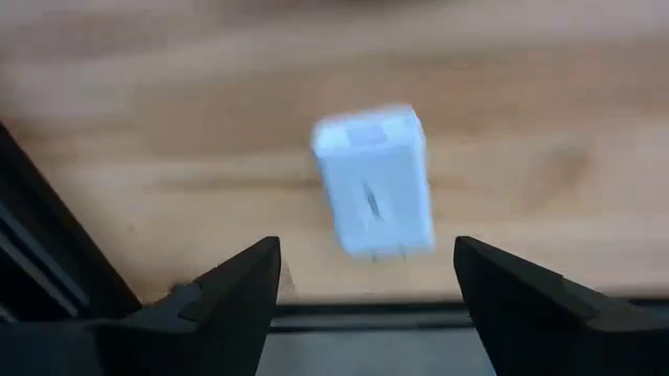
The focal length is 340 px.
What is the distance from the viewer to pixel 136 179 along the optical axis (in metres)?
0.152

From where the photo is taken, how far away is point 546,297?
0.220 ft

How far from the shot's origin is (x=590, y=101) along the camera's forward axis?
0.115m

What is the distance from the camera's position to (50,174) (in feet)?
0.504

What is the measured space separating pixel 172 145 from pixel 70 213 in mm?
78

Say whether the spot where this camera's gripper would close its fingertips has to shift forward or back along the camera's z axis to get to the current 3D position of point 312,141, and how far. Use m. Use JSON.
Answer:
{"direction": "forward", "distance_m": 0.024}

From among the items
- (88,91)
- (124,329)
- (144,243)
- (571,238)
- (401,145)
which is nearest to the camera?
(124,329)

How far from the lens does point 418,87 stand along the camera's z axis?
0.384ft

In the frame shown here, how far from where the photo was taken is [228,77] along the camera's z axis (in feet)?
0.393

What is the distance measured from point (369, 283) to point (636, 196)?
0.125 meters

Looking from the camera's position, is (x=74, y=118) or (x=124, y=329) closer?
(x=124, y=329)

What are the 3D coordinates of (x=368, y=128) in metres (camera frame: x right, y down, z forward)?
(0.011, -0.021, 0.116)

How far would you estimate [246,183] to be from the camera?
0.486 feet

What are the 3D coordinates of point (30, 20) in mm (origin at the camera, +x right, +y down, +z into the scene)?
(-102, -57, 113)

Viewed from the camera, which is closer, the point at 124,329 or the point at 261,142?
the point at 124,329

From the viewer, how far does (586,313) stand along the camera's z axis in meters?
0.060

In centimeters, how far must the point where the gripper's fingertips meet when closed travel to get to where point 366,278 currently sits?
7.8

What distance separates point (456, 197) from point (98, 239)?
18.3cm

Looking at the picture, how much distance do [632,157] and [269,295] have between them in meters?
0.141

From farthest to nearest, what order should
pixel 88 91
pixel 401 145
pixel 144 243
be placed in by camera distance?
pixel 144 243
pixel 88 91
pixel 401 145

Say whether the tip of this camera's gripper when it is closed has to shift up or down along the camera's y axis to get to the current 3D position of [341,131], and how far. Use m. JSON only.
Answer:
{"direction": "up", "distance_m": 0.040}

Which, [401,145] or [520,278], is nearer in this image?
[520,278]

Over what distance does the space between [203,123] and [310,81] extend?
0.047 m

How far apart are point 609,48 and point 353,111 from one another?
8.3cm

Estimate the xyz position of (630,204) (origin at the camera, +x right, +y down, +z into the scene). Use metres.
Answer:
(0.123, 0.006, 0.140)

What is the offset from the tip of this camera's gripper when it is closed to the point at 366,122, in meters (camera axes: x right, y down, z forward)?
(0.000, -0.043, 0.011)

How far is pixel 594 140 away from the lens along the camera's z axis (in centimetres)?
12.4
